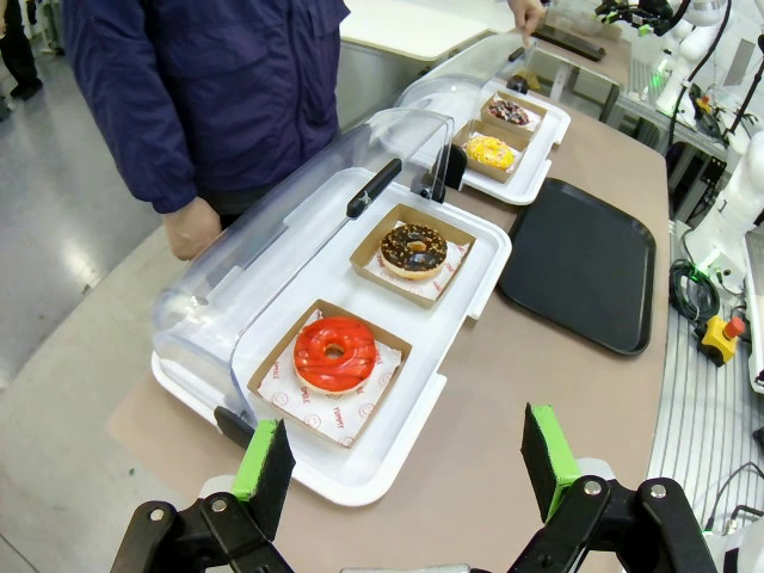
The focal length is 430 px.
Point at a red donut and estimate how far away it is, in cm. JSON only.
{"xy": [336, 349], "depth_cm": 47.9}
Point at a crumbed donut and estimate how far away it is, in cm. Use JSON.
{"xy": [414, 251], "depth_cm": 57.8}
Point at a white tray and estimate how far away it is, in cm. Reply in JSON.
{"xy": [353, 476], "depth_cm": 41.5}
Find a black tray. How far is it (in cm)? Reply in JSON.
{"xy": [579, 269], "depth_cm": 63.8}
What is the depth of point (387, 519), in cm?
40.2
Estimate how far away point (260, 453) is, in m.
0.114
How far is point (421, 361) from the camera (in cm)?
50.2
